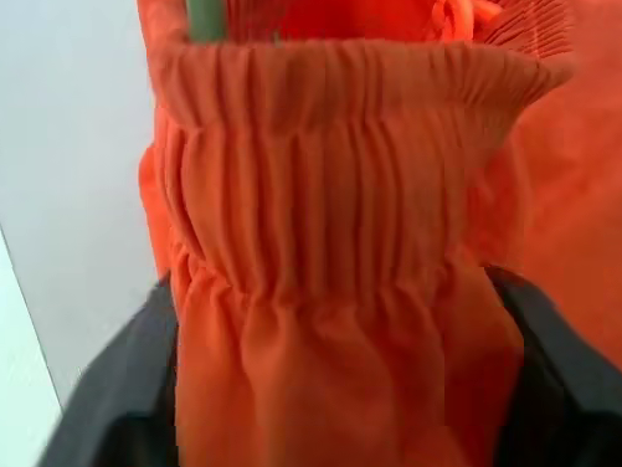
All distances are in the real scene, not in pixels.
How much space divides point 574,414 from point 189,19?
2.76 inches

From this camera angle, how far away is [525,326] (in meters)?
0.072

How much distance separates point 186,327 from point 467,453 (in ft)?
0.143

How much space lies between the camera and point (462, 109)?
68 millimetres

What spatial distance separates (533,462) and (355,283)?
35 mm

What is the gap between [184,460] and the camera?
0.193 ft

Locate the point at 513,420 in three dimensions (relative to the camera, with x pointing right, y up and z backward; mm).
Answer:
(28, -26, -69)

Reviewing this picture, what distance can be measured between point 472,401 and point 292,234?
0.121 feet

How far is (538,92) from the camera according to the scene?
7.6 cm

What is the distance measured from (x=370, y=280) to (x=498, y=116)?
0.033m

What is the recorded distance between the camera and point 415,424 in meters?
0.064

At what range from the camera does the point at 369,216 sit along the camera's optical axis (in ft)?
0.195

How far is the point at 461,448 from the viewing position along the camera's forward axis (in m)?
0.067

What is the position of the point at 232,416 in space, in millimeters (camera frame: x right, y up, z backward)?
(-10, -22, -59)

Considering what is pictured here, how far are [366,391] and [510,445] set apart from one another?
0.025m

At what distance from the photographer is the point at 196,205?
0.060 metres

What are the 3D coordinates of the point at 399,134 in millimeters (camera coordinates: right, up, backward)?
(11, 12, -61)

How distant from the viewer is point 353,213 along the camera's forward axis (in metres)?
0.059
